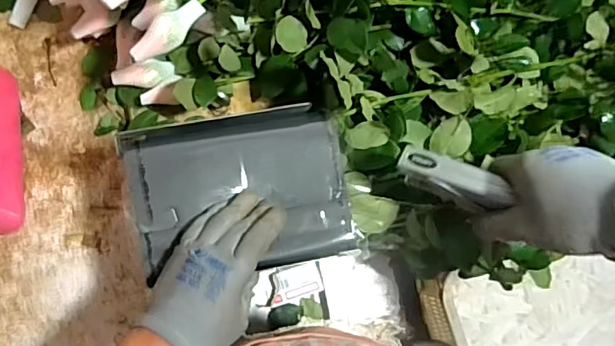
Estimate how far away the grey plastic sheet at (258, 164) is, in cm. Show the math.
Edge pixels: (129, 211), (345, 176)
Real span ≈ 21.8 cm
Span in the image = √((345 − 129)² + (211 − 176)²) = 219 px
Focal length ≈ 520 px
Distance from the camera = focal length × real span ÷ span in the image = 520 × 21.8 ÷ 219 = 51.8 cm
